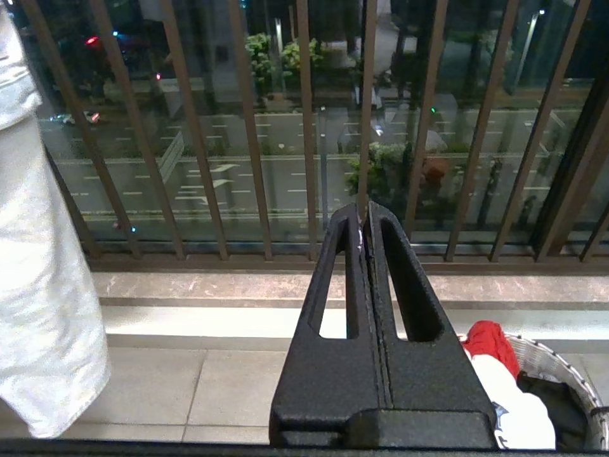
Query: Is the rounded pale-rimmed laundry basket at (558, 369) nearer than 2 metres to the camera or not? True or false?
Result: True
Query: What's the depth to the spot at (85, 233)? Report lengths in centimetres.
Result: Approximately 119 centimetres
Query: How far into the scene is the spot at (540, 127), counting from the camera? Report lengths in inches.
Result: Approximately 34 inches
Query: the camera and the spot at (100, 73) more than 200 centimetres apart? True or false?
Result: False
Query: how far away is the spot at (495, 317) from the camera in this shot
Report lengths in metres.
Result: Approximately 1.17 metres
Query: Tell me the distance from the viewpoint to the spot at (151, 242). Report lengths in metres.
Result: Approximately 1.23 metres
